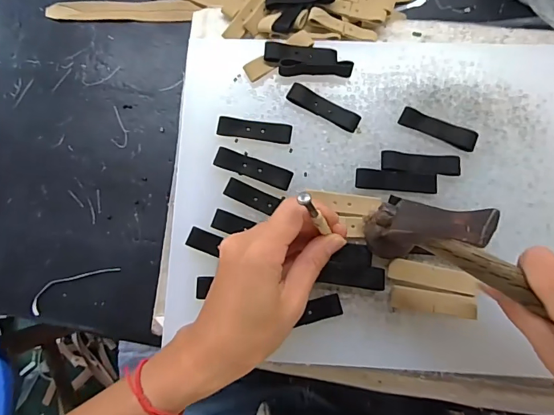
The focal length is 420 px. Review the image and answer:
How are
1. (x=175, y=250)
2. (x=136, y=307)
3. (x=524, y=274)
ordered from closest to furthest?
(x=524, y=274) → (x=175, y=250) → (x=136, y=307)

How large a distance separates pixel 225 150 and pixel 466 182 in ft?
0.626

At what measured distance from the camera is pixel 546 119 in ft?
1.137

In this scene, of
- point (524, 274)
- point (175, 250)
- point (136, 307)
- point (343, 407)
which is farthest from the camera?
point (343, 407)

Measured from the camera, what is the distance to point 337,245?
0.290m

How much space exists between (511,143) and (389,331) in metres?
0.177

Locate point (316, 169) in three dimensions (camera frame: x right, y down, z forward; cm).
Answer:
(3.0, -3.2, 33.9)

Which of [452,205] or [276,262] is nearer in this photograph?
[276,262]

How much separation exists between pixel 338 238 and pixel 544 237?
0.165 meters

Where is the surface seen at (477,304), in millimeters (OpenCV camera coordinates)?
(142, 67, 321)

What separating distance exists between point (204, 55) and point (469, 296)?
281 millimetres

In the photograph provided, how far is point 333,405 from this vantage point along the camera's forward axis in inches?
17.83

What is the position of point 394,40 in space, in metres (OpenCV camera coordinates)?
(0.106, -0.153, 0.377)

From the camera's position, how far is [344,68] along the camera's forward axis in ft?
1.129

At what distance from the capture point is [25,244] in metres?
0.368

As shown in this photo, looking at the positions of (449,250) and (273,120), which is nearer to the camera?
(449,250)

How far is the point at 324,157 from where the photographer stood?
0.342 meters

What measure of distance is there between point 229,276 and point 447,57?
258 millimetres

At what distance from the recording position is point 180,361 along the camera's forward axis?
0.272 metres

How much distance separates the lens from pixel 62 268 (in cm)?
36.9

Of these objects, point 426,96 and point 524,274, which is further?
point 426,96

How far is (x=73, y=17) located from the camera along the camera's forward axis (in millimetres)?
401

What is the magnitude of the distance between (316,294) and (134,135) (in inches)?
8.68
